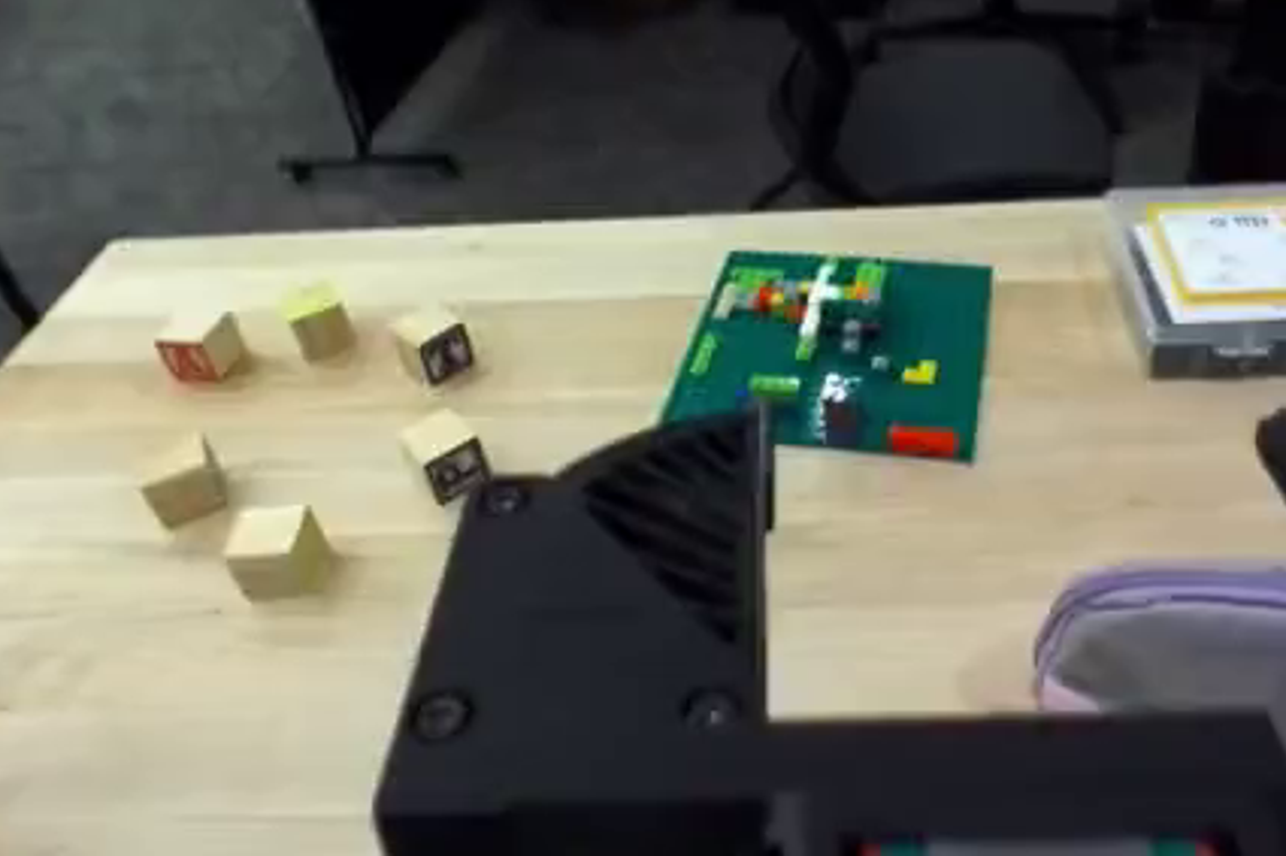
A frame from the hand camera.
- Give the pixel coordinates of a green board. (Use "missing" if it's out of view.)
- 833,352
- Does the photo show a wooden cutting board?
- No.
